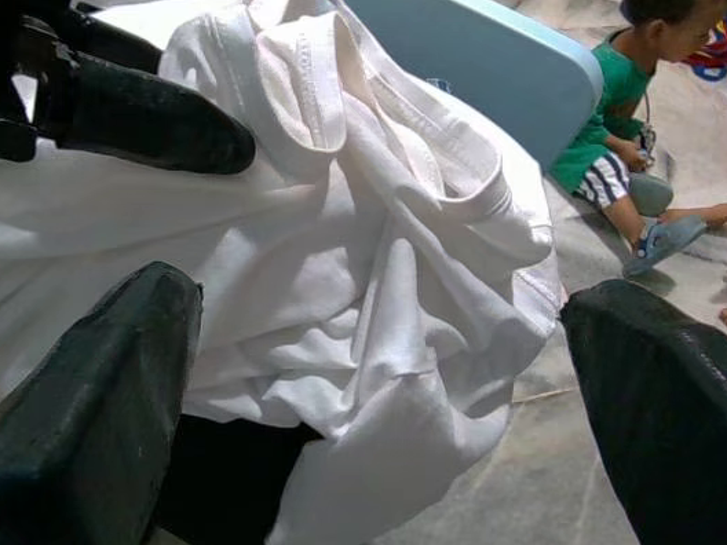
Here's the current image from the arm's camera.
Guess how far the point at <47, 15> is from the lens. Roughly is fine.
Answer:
From where the picture was taken, the point at <47, 15> is about 155 millimetres away.
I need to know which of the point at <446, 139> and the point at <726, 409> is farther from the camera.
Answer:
Given the point at <446, 139> and the point at <726, 409>, the farther one from the lens is the point at <446, 139>.
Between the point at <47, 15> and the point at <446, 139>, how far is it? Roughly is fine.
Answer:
The Euclidean distance from the point at <446, 139> to the point at <47, 15> measures 167 millimetres.
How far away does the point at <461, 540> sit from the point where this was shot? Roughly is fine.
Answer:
Seen from the camera, the point at <461, 540> lies at a depth of 780 millimetres.
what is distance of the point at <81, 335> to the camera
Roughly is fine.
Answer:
The range from the camera to the point at <81, 335> is 69 millimetres.
